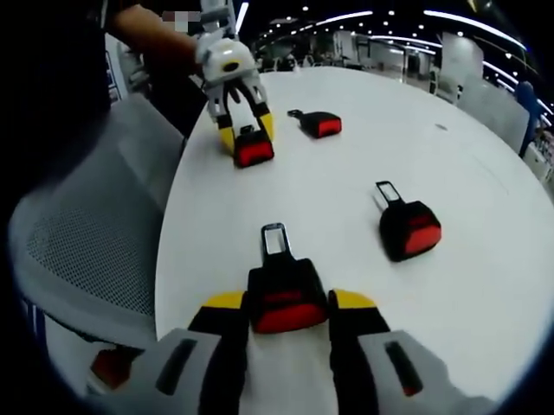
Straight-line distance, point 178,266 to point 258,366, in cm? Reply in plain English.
In the real scene, point 178,266 and point 258,366 are separated by 12.0 centimetres, point to point.
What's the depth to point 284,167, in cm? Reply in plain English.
Point 284,167 appears at a camera distance of 23.5 centimetres.
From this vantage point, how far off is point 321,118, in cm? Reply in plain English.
The camera sees point 321,118 at a depth of 26.0 centimetres.
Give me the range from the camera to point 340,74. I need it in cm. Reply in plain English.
Point 340,74 sits 83.9 centimetres from the camera.
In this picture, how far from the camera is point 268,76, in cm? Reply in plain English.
From where the picture was taken, point 268,76 is about 99.2 centimetres away.
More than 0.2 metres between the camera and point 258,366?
no
